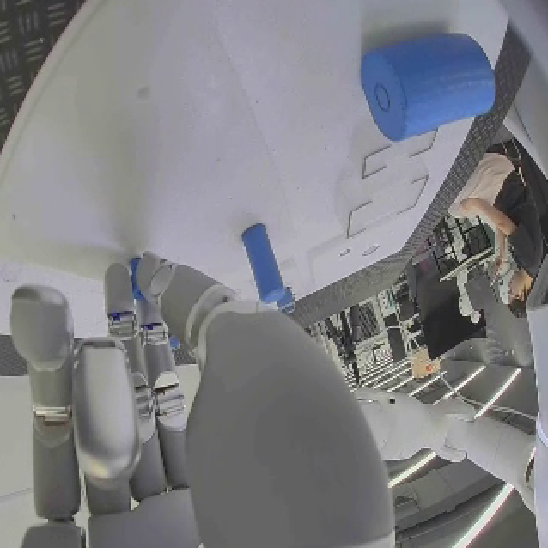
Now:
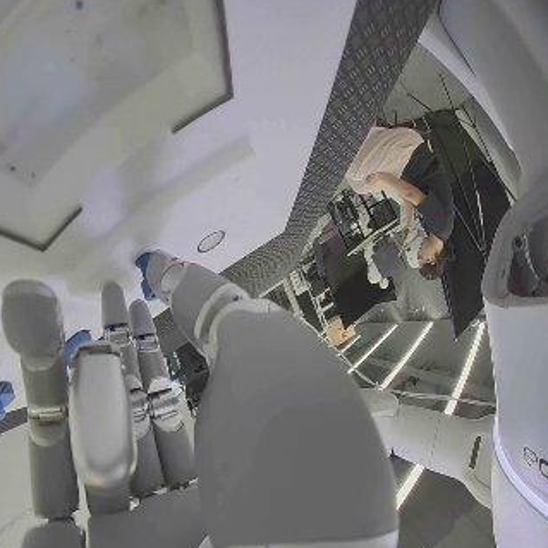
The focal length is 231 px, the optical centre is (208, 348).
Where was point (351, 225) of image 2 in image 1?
[445, 249]
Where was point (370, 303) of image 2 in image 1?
[459, 337]
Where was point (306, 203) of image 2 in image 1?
[418, 233]
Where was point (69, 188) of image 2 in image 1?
[365, 219]
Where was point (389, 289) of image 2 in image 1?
[479, 324]
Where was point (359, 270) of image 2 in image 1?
[451, 299]
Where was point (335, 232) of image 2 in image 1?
[429, 254]
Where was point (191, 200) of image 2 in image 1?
[376, 228]
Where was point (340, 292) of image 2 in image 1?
[430, 321]
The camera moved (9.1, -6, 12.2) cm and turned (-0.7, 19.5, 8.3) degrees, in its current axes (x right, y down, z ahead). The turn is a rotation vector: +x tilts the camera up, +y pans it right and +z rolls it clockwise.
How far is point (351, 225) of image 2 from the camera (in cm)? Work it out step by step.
In image 1: (445, 249)
Lens distortion: too large to triangulate
Depth by eye ≈ 207.0 cm
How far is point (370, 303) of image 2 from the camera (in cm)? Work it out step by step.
In image 1: (459, 337)
Lens distortion: too large to triangulate
Depth by eye ≈ 277.1 cm
